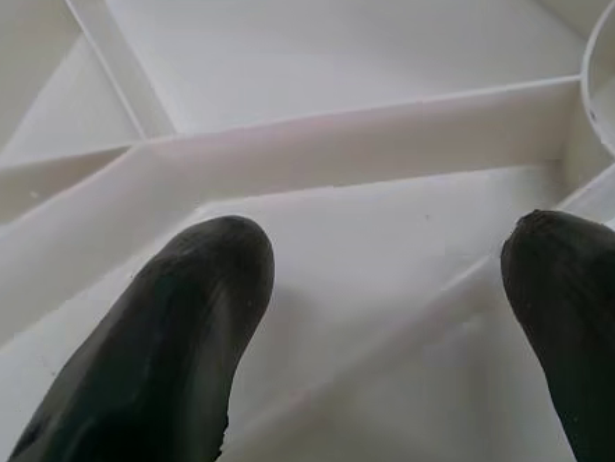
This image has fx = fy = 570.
From the viewpoint of this photo, the ribbed underside located at column 347, row 143 is 5.1 in away.
Looking through the camera, the point at column 281, row 169 is about 5.4 in away.
Along the camera's viewing axis, the point at column 363, row 162 is 5.2 in out.
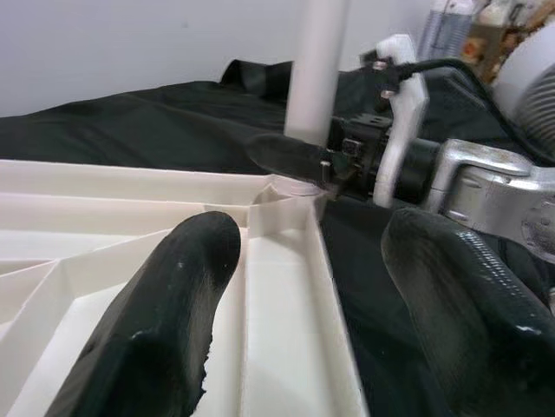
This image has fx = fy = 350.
From the viewpoint of this photo, the point at column 395, row 85 is 8.9 in away.
Looking through the camera, the point at column 169, row 269 is about 2.6 in away.
Along the camera's viewing axis, the point at column 433, row 157 is 9.5 in out.
